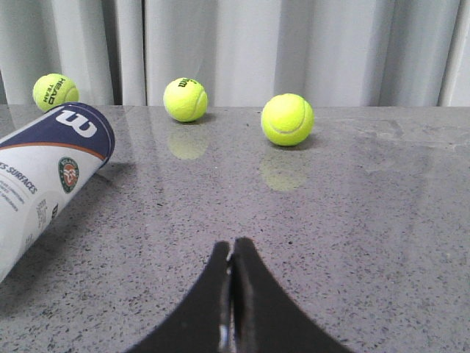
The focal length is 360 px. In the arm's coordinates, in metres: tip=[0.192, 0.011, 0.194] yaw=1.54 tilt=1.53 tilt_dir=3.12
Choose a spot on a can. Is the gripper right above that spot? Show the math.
Can: at (44, 184)
Where the gripper would land: below the picture
Error right in the picture ≈ -0.146 m
Error up in the picture ≈ 0.146 m
Picture right, in the arm's axes = (cos(yaw), sin(yaw)) = (cos(1.54), sin(1.54)) = (0.031, 1.000)
Picture up, in the arm's axes = (-sin(yaw), cos(yaw)) = (-1.000, 0.031)
Move = error right × picture right + error up × picture up = -0.146 × (0.031, 1.000) + 0.146 × (-1.000, 0.031) = (-0.151, -0.141) m
New position = tip + move = (0.192, 0.011) + (-0.151, -0.141) = (0.041, -0.130) m
Distance to move = √((-0.151)² + (-0.141)²) = 0.207 m
Lined up (within 0.02 m)? 0.207 ≥ 0.02, so no
